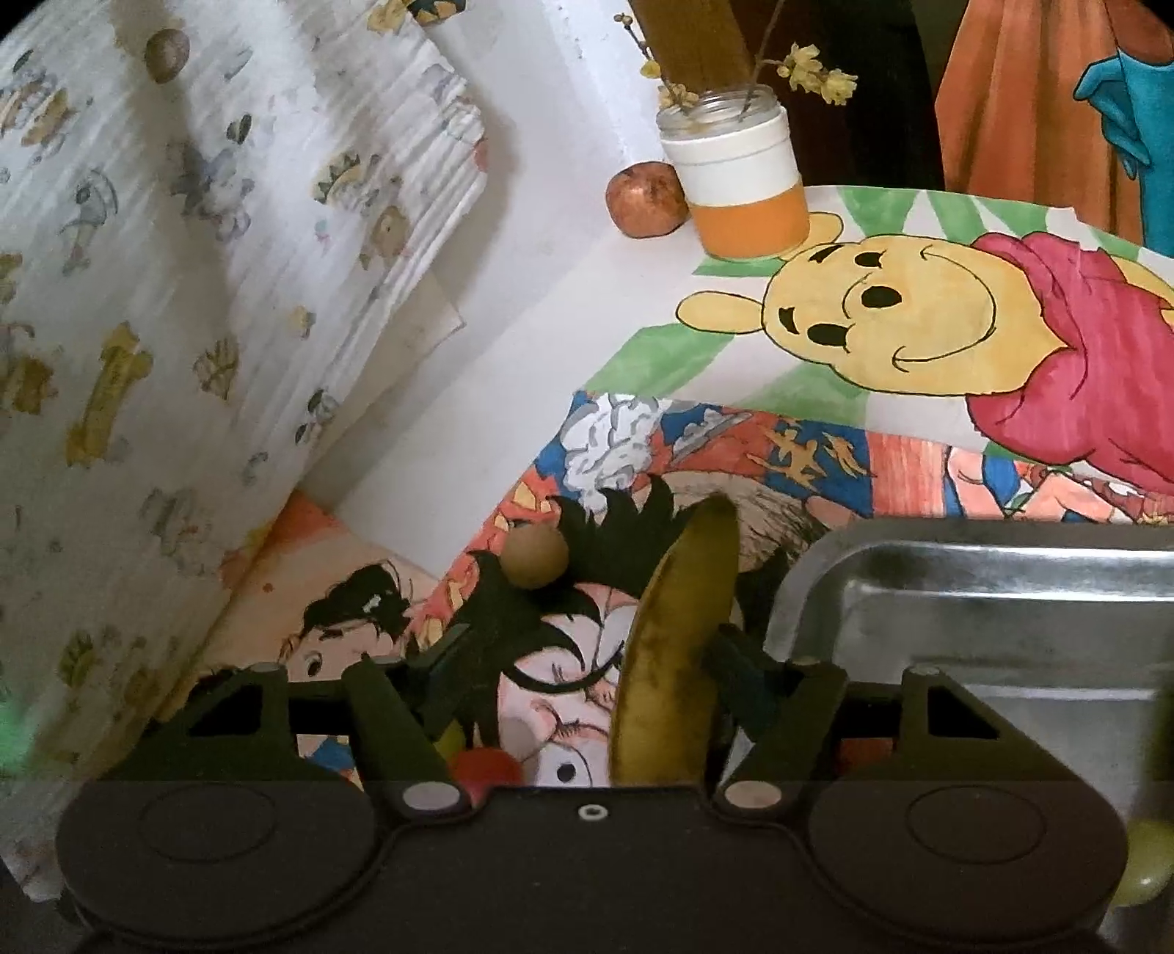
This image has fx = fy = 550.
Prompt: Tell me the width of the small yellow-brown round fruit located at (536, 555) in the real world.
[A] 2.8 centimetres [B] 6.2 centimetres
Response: A

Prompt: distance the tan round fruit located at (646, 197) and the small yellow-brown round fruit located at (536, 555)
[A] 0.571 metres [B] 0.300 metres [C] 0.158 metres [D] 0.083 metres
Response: B

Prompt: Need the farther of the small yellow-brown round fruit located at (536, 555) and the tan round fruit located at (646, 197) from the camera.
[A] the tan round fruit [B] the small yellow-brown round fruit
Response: A

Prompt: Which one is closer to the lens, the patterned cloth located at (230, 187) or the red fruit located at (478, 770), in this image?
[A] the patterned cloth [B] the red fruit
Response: B

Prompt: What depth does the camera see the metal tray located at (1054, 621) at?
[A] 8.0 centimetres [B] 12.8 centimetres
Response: B

